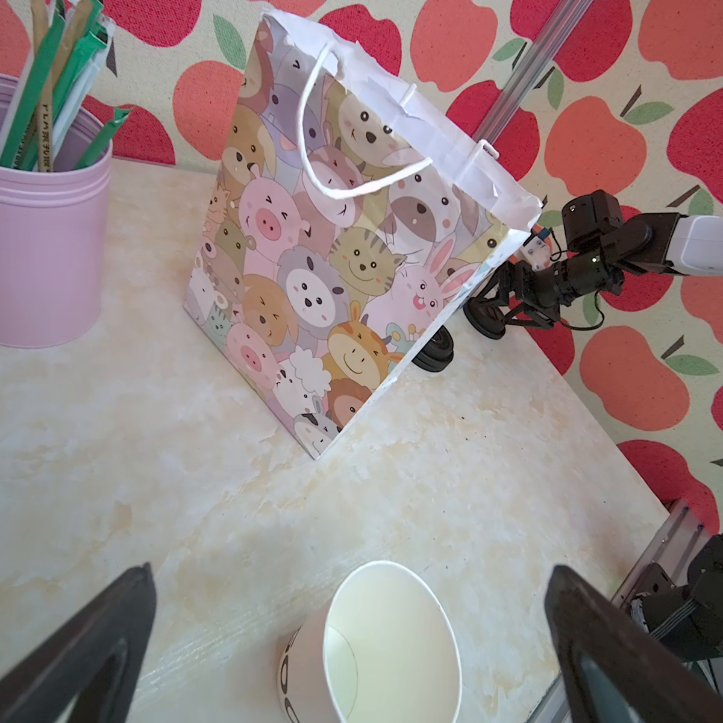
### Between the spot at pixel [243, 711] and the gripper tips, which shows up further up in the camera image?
the gripper tips

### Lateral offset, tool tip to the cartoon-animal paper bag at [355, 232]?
0.3 inches to the right

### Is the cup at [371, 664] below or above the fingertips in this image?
below

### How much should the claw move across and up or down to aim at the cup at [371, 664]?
0.8 inches to the right, 10.1 inches down

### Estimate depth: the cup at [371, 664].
12.4 inches

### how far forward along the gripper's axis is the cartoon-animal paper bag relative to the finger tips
9.0 inches

